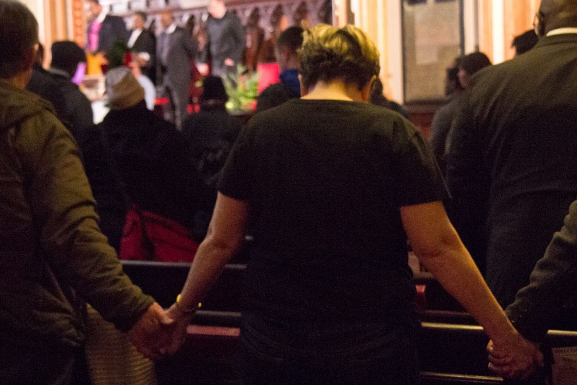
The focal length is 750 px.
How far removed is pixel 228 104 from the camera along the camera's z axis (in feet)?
30.2

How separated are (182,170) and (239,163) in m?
1.22

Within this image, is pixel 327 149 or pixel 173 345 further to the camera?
pixel 173 345

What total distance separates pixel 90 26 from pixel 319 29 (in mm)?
9246

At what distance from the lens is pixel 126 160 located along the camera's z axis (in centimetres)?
277

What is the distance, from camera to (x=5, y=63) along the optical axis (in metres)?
1.68

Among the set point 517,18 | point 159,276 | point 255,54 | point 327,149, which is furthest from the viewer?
point 255,54

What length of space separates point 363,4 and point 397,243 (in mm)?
6624

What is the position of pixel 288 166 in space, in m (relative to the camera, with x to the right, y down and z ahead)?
(0.00, -0.05, 1.54)

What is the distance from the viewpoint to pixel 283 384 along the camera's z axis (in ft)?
5.03

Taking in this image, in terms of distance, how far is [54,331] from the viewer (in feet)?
5.48

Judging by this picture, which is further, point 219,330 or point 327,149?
point 219,330

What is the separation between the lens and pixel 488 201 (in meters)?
2.26

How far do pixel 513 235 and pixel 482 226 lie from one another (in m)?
0.37

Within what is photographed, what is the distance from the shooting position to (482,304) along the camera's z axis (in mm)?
1582

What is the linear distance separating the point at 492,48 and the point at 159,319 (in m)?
6.22

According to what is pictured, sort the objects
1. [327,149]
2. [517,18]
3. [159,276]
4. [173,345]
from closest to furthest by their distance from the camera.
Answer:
[327,149] < [173,345] < [159,276] < [517,18]

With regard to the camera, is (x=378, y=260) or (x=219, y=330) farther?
(x=219, y=330)

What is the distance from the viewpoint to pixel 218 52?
32.0 ft

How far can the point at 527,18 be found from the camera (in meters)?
7.21

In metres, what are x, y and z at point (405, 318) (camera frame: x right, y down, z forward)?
(0.24, 0.26, 1.57)

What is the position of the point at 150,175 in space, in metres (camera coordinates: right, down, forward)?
(-0.52, -0.06, 2.78)

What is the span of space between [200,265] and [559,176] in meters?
0.97
